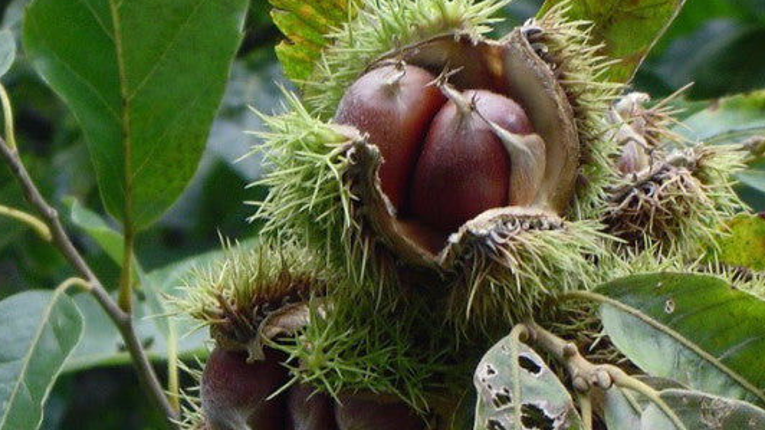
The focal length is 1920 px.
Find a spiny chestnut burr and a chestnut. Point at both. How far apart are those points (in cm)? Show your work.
Spiny chestnut burr: pixel (440, 144), depth ≈ 33.4 cm
Chestnut: pixel (393, 118), depth ≈ 33.3 cm
Offset in the image plane ≈ 0.9 cm
Depth offset = 33.4 - 33.3 = 0.1 cm
Straight-line distance = sqrt(offset in the image plane^2 + depth offset^2) = sqrt(0.9^2 + 0.1^2) = 0.9 cm
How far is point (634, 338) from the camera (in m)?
0.328
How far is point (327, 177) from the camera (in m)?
0.324
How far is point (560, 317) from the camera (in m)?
0.344
